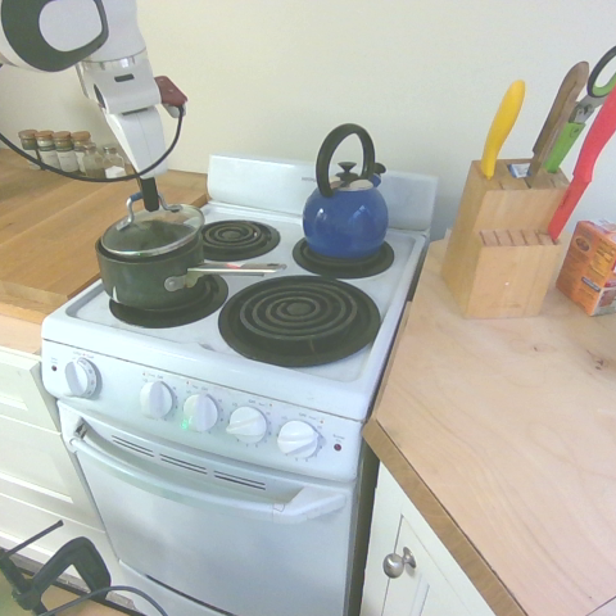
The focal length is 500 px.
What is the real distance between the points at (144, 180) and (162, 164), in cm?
10.2
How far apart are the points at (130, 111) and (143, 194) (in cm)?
16.0
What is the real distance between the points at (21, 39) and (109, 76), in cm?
10.9
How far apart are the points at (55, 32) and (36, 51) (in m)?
0.03
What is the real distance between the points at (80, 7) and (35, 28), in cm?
5.2
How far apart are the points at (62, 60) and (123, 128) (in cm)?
8.8
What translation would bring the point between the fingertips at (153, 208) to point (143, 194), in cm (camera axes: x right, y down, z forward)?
-0.5, -1.3, -3.4
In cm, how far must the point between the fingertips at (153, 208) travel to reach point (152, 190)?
3.8
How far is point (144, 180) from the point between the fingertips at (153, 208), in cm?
5.8
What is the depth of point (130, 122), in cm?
56.6
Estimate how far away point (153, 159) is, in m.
0.59
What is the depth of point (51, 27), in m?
0.47
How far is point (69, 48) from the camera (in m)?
0.49
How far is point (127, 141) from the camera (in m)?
0.57
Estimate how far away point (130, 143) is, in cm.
57.3
